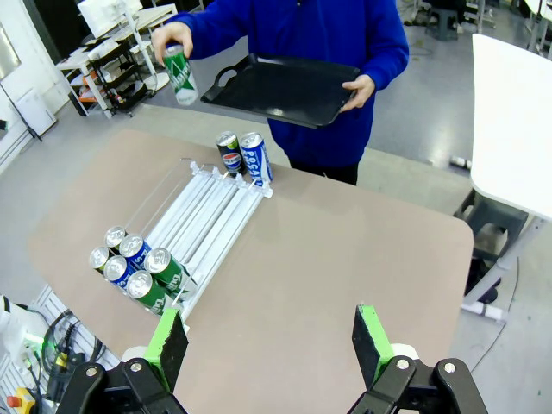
[request] Jaw opening for the blue Pocari Sweat can at (252,142)? Answer in m. Leave out the unit.
[reply] 0.053
[request] Which lies at the greater depth: the blue Pocari Sweat can at (252,142) or the green can at (171,273)?
[reply] blue Pocari Sweat can
